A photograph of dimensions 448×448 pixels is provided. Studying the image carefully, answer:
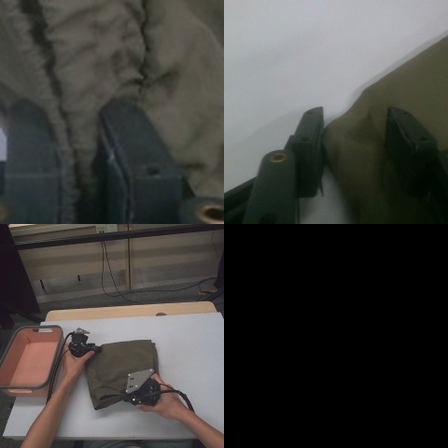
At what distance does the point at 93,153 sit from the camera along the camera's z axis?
0.318 ft

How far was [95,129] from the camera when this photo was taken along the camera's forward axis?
0.100 meters

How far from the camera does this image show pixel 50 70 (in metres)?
0.099

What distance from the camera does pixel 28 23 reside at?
3.82 inches

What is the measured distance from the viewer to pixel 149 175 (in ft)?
0.259

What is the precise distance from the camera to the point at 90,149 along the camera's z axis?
9.7 centimetres

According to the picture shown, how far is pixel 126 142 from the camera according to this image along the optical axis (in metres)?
0.089

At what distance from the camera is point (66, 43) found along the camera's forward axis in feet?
0.323
